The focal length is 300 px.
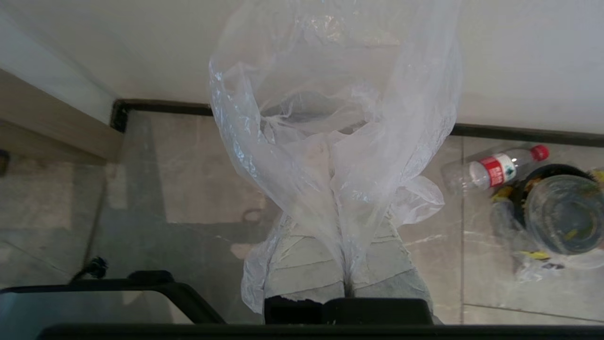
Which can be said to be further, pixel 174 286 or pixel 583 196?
pixel 583 196

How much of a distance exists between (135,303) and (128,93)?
1.592ft

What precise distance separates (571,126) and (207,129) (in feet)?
2.615

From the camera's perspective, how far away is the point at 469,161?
675 mm

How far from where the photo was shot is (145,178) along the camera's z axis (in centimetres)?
71.9

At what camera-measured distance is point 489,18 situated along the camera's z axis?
0.361 m

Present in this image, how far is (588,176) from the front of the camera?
587 millimetres

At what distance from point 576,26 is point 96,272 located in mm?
805

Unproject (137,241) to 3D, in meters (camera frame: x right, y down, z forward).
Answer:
(-0.372, 0.157, 0.686)

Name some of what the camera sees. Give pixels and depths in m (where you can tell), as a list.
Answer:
- clear bag [330,123]
- grey tiles [188,188]: 0.706 m
- bottle [495,170]: 0.614 m

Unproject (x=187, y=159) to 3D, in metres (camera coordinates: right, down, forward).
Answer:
(-0.271, -0.028, 0.722)

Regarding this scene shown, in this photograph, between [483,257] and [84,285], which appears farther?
[483,257]

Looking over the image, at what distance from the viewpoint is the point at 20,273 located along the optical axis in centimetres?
68.7

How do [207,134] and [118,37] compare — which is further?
[207,134]

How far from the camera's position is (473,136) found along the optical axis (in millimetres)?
686

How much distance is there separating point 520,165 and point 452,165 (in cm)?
13.3

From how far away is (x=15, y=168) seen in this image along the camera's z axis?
73.6cm

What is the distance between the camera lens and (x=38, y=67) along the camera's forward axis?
0.527m
